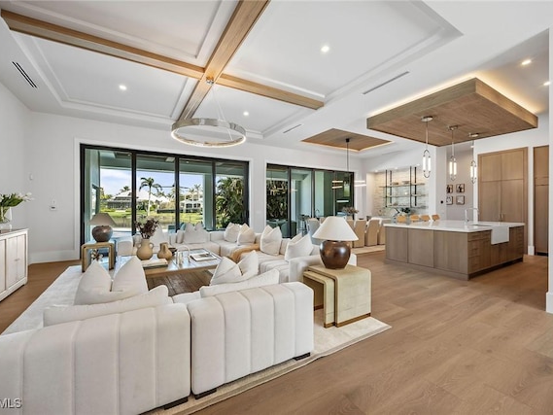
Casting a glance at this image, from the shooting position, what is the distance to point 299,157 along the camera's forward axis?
876 centimetres

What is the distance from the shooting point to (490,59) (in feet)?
11.6

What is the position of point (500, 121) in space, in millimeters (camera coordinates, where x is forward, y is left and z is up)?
(5367, -4639, 1787)

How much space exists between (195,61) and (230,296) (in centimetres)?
328

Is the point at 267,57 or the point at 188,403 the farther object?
the point at 267,57

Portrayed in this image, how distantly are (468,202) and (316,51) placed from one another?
29.5 feet

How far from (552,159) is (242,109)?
481 centimetres

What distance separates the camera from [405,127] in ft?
18.8

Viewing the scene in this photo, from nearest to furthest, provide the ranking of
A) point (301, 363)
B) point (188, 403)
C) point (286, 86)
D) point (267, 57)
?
point (188, 403) → point (301, 363) → point (267, 57) → point (286, 86)

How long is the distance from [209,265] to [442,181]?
7798 mm

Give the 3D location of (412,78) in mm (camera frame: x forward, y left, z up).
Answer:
(3825, -2041, 1957)

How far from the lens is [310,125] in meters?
6.00

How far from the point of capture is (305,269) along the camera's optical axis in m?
3.08

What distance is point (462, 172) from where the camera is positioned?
9.52 m

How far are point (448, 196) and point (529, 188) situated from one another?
10.6ft

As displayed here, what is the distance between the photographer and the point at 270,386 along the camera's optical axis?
1761mm

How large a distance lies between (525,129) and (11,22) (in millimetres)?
9339

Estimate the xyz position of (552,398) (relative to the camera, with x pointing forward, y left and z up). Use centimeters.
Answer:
(174, -184, -128)

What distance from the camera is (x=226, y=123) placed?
3.38 meters

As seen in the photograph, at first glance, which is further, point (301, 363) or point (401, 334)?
point (401, 334)

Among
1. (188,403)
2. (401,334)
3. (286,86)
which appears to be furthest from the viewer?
(286,86)

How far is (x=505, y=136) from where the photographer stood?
688 cm

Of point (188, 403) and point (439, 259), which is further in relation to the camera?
point (439, 259)
